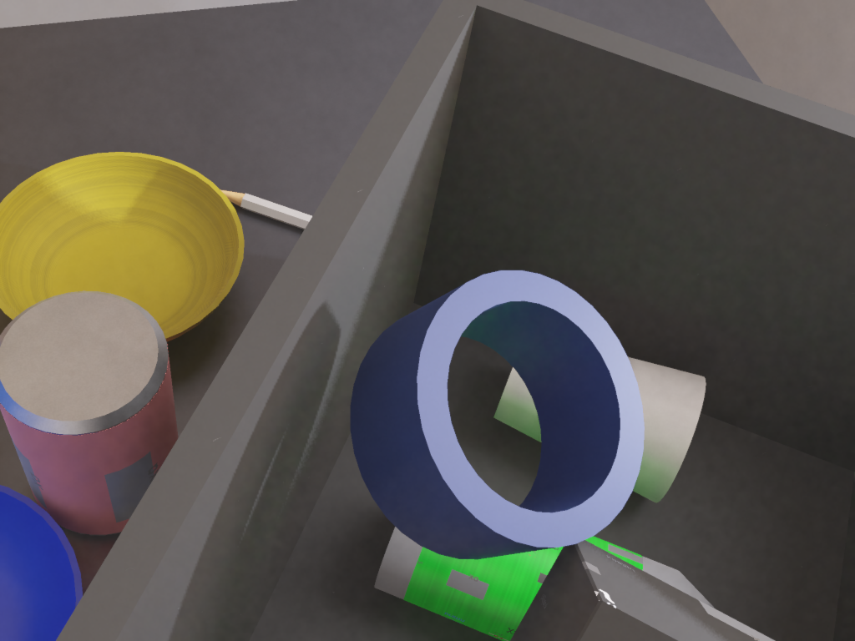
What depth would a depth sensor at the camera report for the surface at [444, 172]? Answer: 52.9 centimetres
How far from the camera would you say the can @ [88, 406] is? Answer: 43.3 centimetres
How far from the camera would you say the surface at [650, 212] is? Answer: 50.0 centimetres
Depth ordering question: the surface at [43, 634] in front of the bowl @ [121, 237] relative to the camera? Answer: yes
